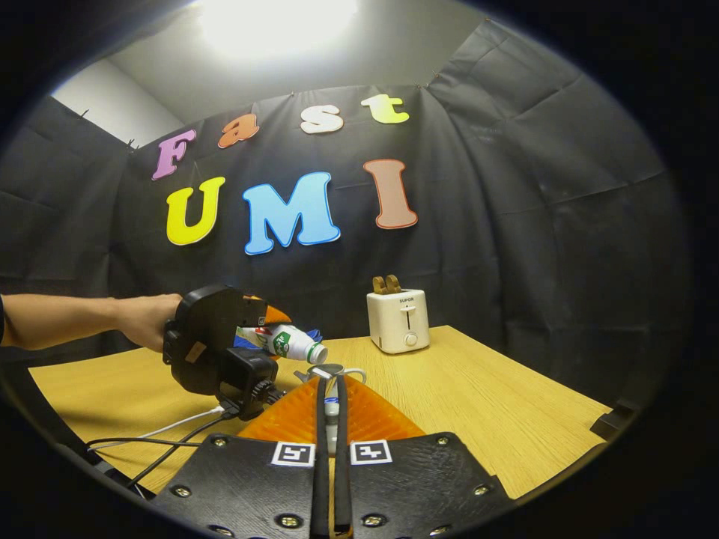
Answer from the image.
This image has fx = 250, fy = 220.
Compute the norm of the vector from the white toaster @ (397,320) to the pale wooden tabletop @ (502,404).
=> ~34.5 cm
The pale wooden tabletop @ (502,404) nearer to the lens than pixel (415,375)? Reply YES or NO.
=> YES
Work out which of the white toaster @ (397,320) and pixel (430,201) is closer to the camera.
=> The white toaster @ (397,320)
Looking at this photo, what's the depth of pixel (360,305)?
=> ~79.8 cm
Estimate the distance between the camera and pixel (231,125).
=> ~92.4 cm
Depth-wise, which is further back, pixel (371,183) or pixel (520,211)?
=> Pixel (371,183)
